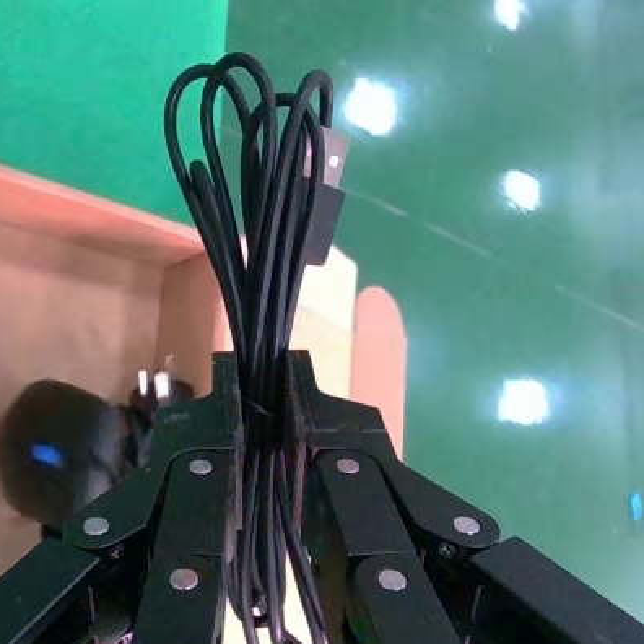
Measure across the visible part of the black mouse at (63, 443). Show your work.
True span ~ 6.4 cm
Edges: (23, 514), (92, 394)
Span in the image = sqrt((92 - 23)**2 + (514 - 394)**2) = 138 px
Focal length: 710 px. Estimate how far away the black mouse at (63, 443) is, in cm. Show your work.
Depth = focal length * true span / span in the image = 710 * 6.4 / 138 = 32.9 cm
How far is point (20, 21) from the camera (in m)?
0.355
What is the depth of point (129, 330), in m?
0.374
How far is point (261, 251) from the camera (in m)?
0.148
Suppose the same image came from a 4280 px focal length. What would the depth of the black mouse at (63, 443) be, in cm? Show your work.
Depth = focal length * true span / span in the image = 4280 * 6.4 / 138 = 198.5 cm
